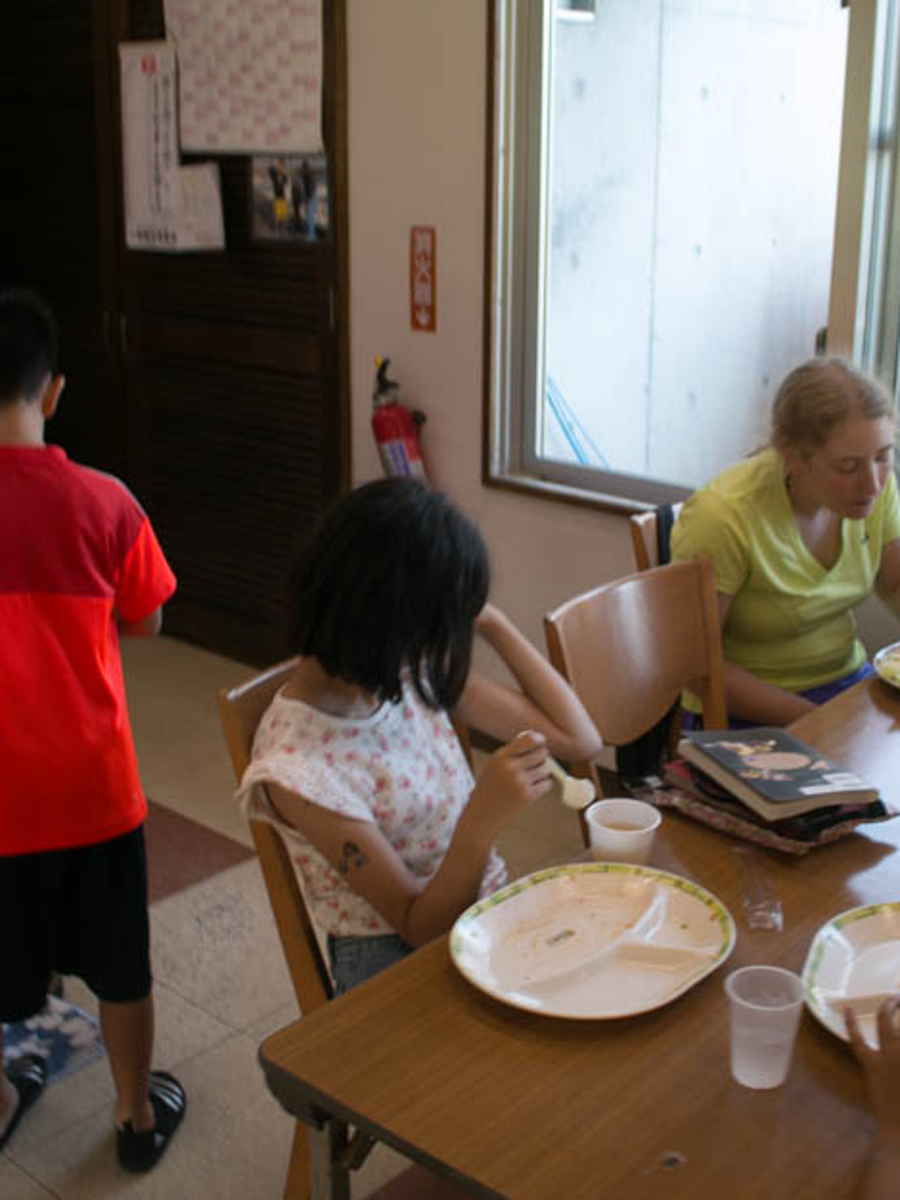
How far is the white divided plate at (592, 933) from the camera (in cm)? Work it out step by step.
Opposite edges: (447, 942), (736, 942)
Real size ≈ 28.3 cm
Size in the image = 736 - 447 = 289 px
Focal length ≈ 1400 px
Distance = focal length * real size / size in the image = 1400 * 28.3 / 289 = 137.1 cm
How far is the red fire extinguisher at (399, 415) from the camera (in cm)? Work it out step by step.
Opposite edges: (388, 358), (393, 476)
Real size ≈ 29.0 cm
Size in the image = sqrt((393 - 388)^2 + (476 - 358)^2) = 118 px
Distance = focal length * real size / size in the image = 1400 * 29.0 / 118 = 344.1 cm
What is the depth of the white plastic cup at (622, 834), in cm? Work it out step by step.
Opposite edges: (583, 819), (661, 819)
Real size ≈ 8.5 cm
Size in the image = 661 - 583 = 78 px
Distance = focal length * real size / size in the image = 1400 * 8.5 / 78 = 152.6 cm
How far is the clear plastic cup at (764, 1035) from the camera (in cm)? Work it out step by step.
Opposite edges: (762, 965), (771, 1090)
Real size ≈ 10.4 cm
Size in the image = sqrt((771 - 762)^2 + (1090 - 965)^2) = 125 px
Distance = focal length * real size / size in the image = 1400 * 10.4 / 125 = 116.5 cm
